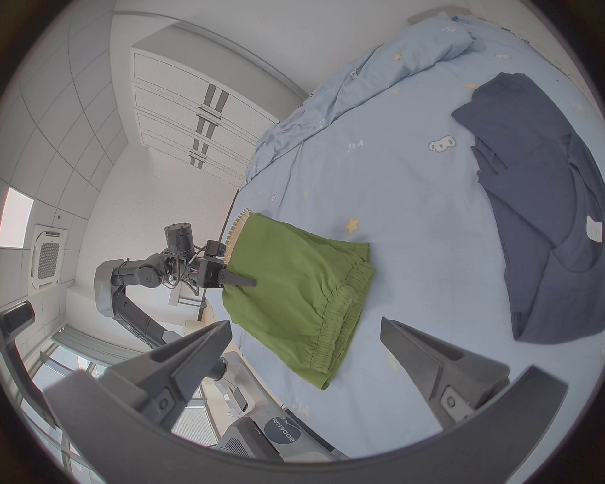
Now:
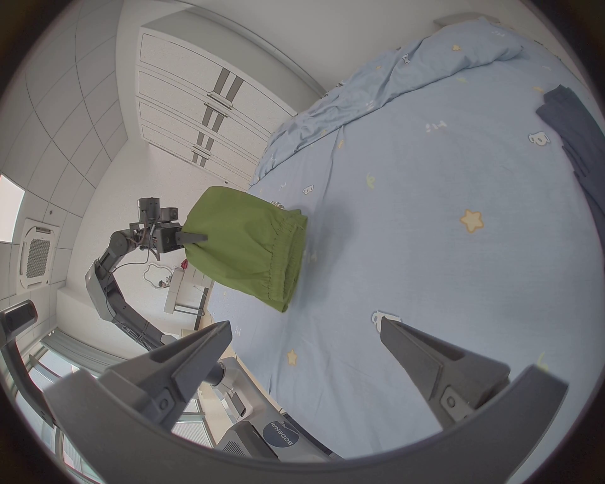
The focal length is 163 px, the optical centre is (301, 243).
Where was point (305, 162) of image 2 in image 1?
[276, 173]
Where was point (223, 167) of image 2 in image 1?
[219, 168]
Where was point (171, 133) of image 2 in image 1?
[169, 139]
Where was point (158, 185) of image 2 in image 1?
[159, 186]
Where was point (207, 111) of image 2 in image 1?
[199, 120]
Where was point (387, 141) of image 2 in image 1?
[322, 160]
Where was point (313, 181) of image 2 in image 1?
[277, 191]
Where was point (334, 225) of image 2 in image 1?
hidden
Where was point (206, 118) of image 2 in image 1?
[200, 126]
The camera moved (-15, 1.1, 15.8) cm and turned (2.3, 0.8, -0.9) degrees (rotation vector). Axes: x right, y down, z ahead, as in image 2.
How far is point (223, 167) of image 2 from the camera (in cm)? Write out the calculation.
Match in image 1: (219, 168)
Lens distortion: too large to triangulate
Depth by eye ≈ 187.8 cm
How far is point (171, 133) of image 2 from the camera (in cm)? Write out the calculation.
Match in image 1: (169, 139)
Lens distortion: too large to triangulate
Depth by eye ≈ 132.9 cm
